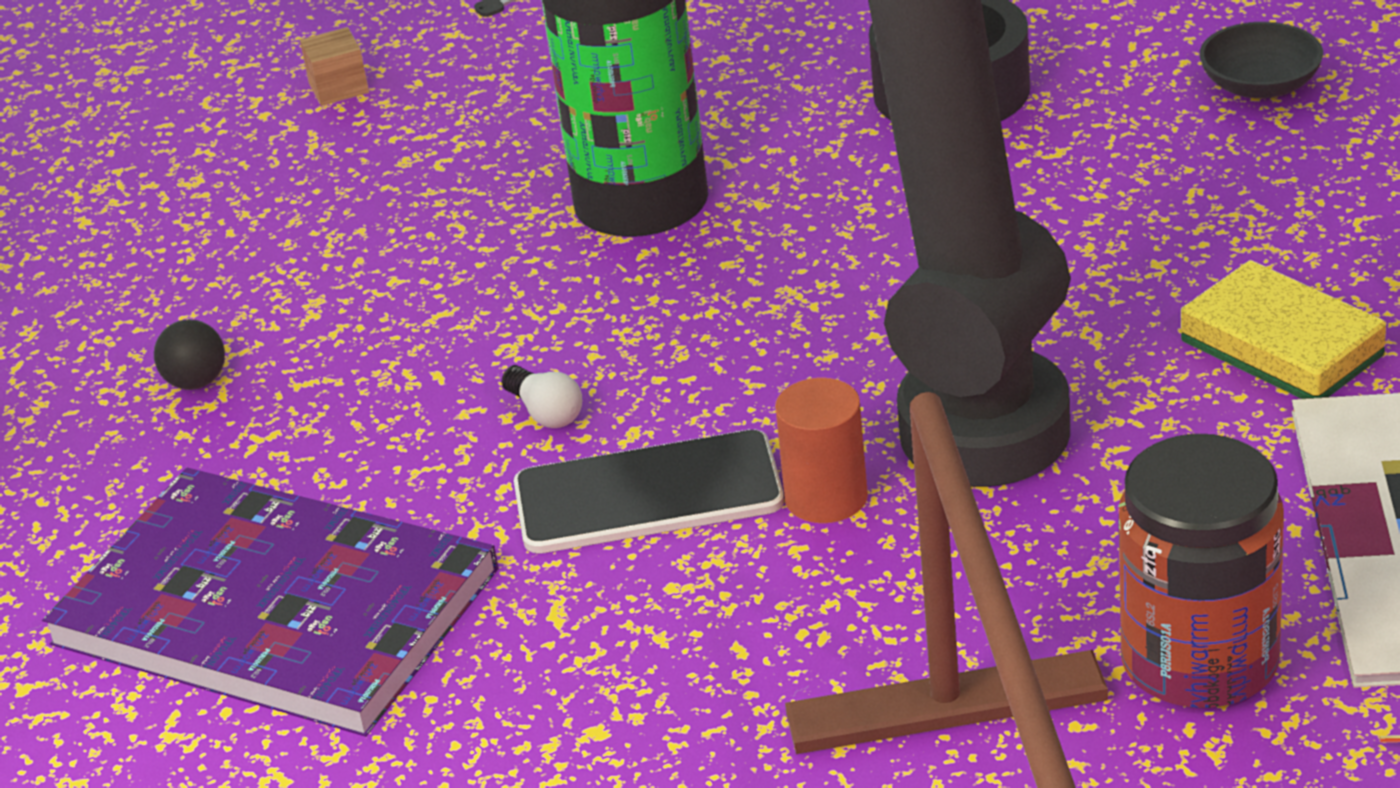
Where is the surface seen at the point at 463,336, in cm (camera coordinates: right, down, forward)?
(-14.5, -3.5, 176.5)

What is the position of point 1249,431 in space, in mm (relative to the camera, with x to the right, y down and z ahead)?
(308, 21, 1615)

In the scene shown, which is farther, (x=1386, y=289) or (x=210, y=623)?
(x=1386, y=289)

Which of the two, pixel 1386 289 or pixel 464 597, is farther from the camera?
pixel 1386 289

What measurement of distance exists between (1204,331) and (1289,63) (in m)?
0.32

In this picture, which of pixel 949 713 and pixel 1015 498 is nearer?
pixel 949 713

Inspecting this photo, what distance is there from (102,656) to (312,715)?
0.14 m

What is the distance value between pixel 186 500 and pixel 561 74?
1.185 ft

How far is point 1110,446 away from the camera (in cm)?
161.7

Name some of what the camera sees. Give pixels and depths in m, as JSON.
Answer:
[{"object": "bulb", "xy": [545, 395], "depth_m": 1.661}, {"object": "key", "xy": [491, 7], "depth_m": 2.080}]

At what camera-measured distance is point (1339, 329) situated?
1641 millimetres

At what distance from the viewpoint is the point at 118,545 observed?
160.7 centimetres

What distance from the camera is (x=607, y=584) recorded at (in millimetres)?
1567

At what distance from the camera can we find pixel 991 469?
158.7 centimetres

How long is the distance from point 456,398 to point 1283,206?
0.53 m

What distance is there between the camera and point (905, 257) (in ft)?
5.85

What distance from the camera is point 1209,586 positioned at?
1.39 m

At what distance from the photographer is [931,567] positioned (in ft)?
4.58
